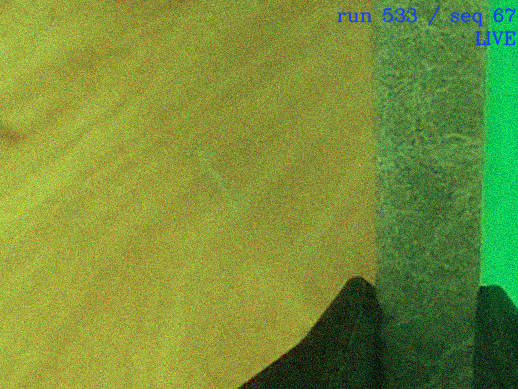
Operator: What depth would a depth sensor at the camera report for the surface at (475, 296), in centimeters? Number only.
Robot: 12.1
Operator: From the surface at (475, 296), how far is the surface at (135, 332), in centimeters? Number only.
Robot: 16.9
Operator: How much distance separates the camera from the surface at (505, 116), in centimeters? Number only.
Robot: 19.6
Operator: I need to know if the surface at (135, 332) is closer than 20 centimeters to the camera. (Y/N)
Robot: N.
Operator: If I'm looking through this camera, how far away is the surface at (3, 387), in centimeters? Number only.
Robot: 30.1
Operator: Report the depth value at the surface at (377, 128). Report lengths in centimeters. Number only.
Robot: 11.9
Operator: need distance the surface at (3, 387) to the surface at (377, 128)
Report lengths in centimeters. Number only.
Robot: 22.2
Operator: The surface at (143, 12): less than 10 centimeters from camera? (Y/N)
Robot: N.
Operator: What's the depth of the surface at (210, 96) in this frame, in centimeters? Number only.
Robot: 23.3
